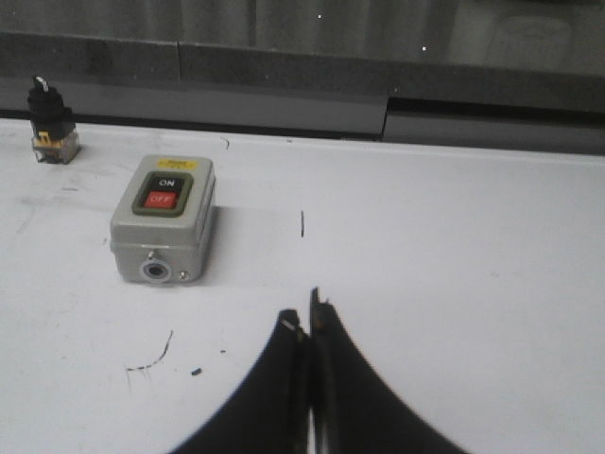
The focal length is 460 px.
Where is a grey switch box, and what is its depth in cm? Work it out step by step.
Pixel: (163, 215)
Opposite edges: (113, 216), (211, 222)
Size in pixels = √((211 − 113)² + (222 − 216)²) = 98 px
Actual size ≈ 7.0 cm
Distance = focal length × actual size ÷ size in pixels = 460 × 7.0 ÷ 98 = 32.9 cm
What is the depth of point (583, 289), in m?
0.355
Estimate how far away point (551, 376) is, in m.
0.286
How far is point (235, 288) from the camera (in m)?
0.329
